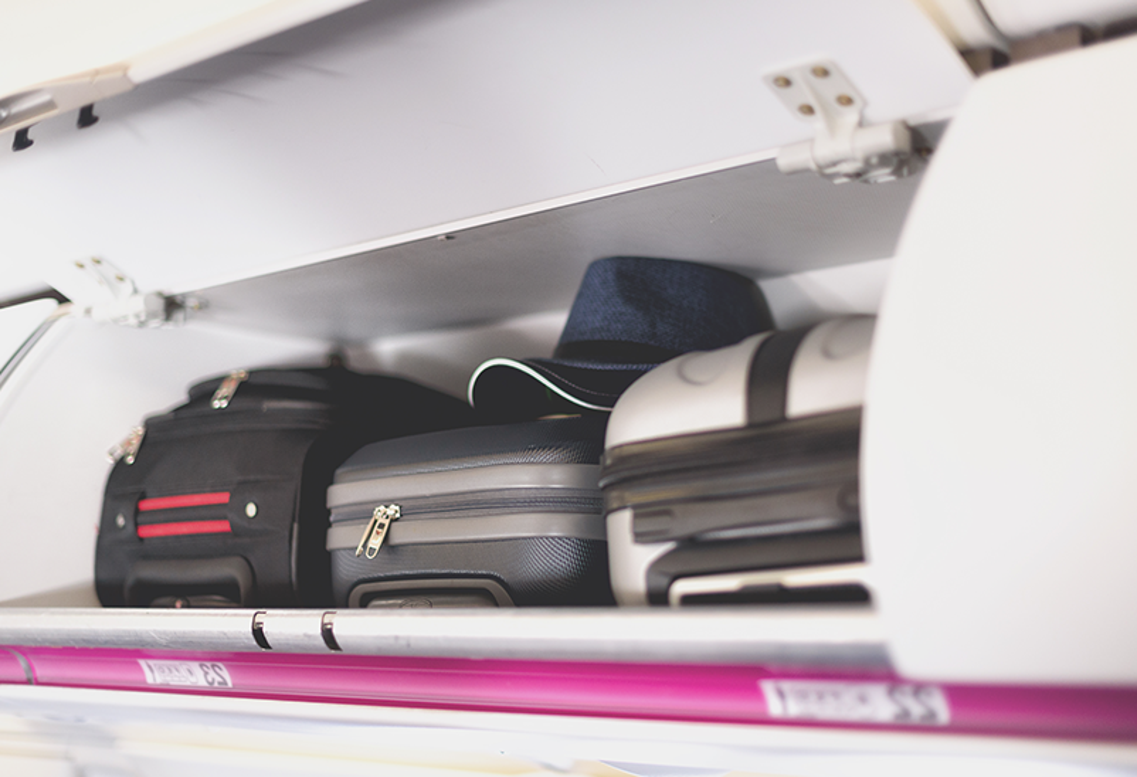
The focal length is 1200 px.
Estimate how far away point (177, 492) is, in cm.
140.6
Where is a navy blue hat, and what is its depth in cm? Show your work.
Pixel: (623, 333)
Edge pixels: (472, 404), (750, 280)
Size in pixels = sqrt((750 - 472)^2 + (404 - 280)^2) = 304 px
Physical size: about 33.8 cm
Distance = focal length * physical size / size in pixels = 1200 * 33.8 / 304 = 133.4 cm
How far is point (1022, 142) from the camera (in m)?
0.817
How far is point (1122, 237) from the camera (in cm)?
77.5
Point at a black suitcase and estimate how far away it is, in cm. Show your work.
Pixel: (245, 485)
Edge pixels: (95, 584), (407, 380)
Size in pixels = sqrt((407 - 95)^2 + (584 - 380)^2) = 373 px
Physical size: about 43.5 cm
Distance = focal length * physical size / size in pixels = 1200 * 43.5 / 373 = 139.9 cm
